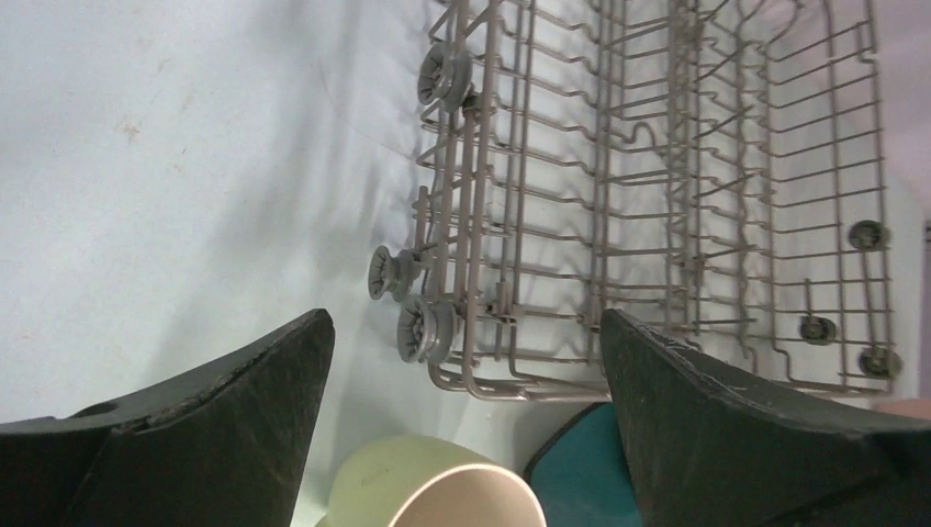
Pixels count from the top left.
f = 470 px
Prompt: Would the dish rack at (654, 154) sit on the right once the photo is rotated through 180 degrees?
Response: No.

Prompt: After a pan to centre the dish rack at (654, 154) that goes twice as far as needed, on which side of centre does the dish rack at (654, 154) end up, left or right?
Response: Left.

